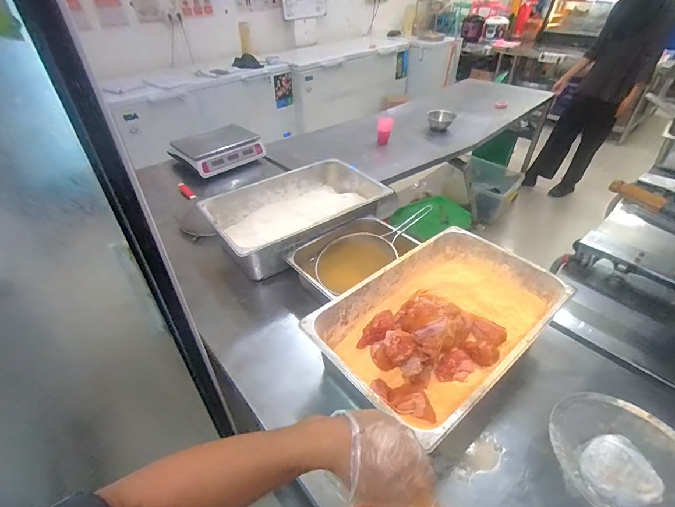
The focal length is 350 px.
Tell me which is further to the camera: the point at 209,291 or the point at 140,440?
the point at 209,291

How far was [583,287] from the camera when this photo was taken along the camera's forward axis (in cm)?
103.0

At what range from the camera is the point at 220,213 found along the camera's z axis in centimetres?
118.1

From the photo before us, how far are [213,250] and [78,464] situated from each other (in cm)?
72.7

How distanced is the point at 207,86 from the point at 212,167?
1.443m

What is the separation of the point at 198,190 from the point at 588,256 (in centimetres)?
146.8

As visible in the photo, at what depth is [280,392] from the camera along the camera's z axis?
0.789 metres

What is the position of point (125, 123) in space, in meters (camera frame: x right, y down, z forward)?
(-1.270, -0.779, 2.092)

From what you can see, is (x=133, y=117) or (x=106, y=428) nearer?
(x=106, y=428)

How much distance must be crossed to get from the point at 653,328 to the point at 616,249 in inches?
8.57

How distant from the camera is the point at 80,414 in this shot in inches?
26.65

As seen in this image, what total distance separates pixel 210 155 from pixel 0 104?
3.824 feet

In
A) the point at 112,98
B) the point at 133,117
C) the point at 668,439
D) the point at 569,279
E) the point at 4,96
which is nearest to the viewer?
the point at 4,96

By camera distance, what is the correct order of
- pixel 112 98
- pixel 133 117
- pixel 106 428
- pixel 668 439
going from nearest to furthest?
pixel 668 439 < pixel 106 428 < pixel 112 98 < pixel 133 117

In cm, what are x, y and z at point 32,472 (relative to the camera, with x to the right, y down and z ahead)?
(-56.2, 40.4, 64.7)

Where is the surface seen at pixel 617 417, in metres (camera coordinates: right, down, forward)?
(0.514, 0.302, 0.661)

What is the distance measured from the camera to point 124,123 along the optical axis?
2078 millimetres

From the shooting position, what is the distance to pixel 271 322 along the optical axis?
872mm

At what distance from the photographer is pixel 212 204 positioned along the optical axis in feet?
3.748

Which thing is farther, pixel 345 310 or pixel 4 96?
pixel 345 310

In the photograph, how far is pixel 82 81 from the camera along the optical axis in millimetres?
384

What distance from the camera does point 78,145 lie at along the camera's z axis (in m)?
0.420

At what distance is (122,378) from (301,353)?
36.4 centimetres
